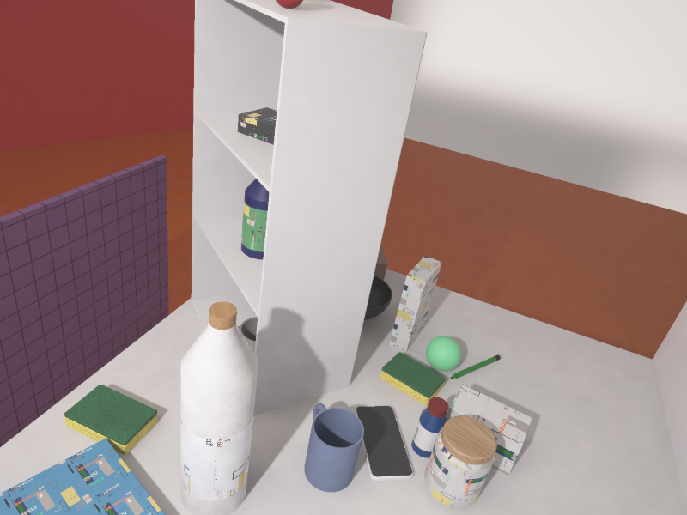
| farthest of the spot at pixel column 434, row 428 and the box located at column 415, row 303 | the box located at column 415, row 303 |
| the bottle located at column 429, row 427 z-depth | 79.7 centimeters |
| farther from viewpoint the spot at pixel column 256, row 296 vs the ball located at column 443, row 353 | the ball located at column 443, row 353 |
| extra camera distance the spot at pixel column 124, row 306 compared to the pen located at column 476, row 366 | 45.4 centimeters |
